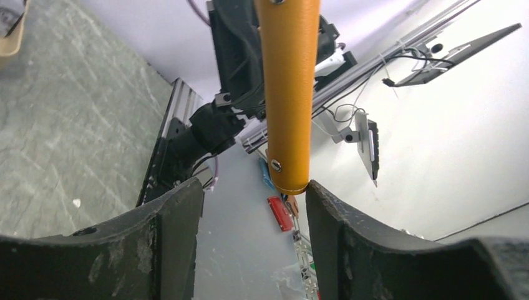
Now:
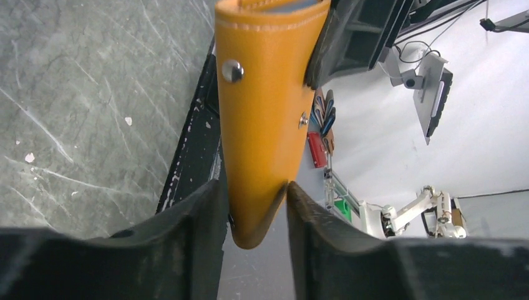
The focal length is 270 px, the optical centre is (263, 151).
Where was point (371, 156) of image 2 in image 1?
hidden
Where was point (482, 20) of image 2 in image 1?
[383, 80]
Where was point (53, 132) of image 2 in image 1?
out of view
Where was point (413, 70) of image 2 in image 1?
[349, 127]
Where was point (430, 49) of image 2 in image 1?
[356, 108]
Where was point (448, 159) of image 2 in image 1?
[410, 204]
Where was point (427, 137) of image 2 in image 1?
[374, 180]
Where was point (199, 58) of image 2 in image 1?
[150, 141]
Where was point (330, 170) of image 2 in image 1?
[298, 232]
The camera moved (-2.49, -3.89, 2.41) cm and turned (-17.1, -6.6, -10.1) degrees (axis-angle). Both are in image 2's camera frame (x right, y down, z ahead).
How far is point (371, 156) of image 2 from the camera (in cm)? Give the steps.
Same point in image 1: hidden, so can't triangulate
Estimated depth ≈ 165.2 cm
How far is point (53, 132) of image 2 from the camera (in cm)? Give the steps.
Same point in image 1: out of view, so can't triangulate
Estimated depth ≈ 25.3 cm
